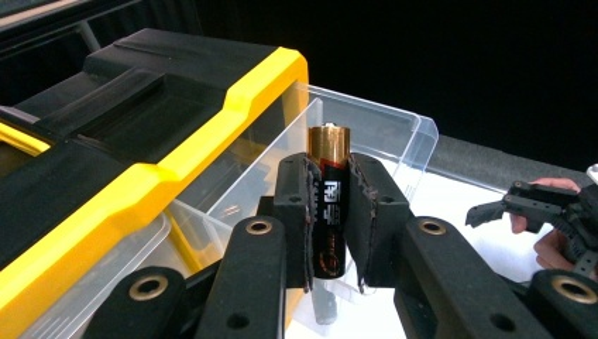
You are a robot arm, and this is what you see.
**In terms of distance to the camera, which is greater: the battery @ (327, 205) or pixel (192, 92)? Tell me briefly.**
Ranking the battery @ (327, 205) and pixel (192, 92) by depth, the farther comes out as pixel (192, 92).

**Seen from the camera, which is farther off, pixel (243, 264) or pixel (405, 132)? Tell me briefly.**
Between pixel (405, 132) and pixel (243, 264), the one that lies farther from the camera is pixel (405, 132).

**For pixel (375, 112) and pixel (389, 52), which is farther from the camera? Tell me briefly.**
Measured from the camera, the farther of pixel (375, 112) and pixel (389, 52) is pixel (389, 52).

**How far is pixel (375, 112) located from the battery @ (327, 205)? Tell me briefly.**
The distance of pixel (375, 112) from the battery @ (327, 205) is about 4.6 inches.

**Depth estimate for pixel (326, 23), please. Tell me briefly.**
The range from the camera to pixel (326, 23) is 51.3 inches.

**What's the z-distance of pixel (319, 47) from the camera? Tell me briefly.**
Relative to the camera, pixel (319, 47) sits at a depth of 54.7 inches.

